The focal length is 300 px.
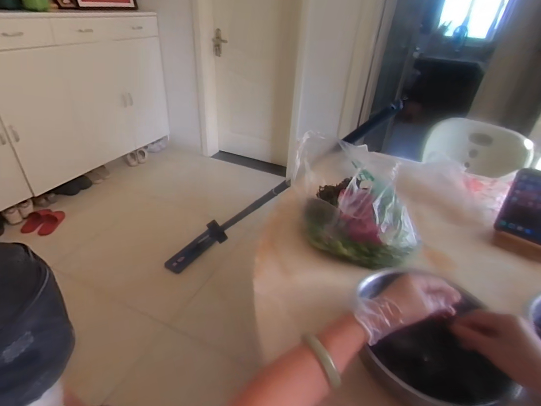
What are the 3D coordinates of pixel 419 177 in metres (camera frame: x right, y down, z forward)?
(0.497, -0.084, 1.016)

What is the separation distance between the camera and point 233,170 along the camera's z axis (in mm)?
2245

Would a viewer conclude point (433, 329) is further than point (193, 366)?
No

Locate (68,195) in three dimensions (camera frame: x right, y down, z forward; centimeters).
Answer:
(-147.0, -5.4, 220.5)

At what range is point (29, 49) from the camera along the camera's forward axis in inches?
66.81

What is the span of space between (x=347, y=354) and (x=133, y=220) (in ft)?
6.63

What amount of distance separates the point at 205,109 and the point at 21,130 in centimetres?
130.6

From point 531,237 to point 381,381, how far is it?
0.55 meters

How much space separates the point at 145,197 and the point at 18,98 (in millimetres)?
934

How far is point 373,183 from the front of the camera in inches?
26.67

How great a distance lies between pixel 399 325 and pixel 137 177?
2512 mm

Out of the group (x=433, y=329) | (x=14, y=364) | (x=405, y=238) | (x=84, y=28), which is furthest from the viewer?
(x=84, y=28)

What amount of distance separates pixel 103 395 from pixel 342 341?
1130 millimetres

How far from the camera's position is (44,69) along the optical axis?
5.956 feet

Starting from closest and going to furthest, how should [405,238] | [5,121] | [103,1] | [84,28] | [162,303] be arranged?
1. [405,238]
2. [162,303]
3. [5,121]
4. [84,28]
5. [103,1]

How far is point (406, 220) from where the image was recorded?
638 mm

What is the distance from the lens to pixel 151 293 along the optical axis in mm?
1540

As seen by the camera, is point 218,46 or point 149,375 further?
point 218,46

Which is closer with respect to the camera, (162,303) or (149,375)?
(149,375)

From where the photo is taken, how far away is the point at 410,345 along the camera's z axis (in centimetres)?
49.0

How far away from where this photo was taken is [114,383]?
3.652ft

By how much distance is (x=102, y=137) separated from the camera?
236.8 centimetres

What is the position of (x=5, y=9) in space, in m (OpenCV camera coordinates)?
(-1.464, -1.070, 1.680)
